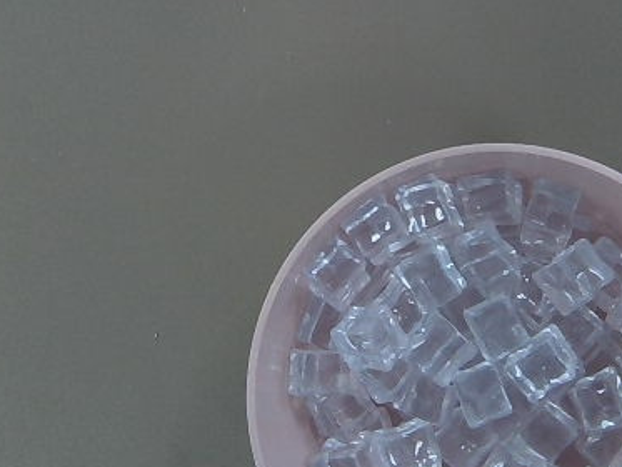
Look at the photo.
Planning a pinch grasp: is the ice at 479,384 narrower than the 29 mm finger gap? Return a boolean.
True
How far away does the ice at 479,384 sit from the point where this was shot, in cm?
Roughly 33.4 cm.
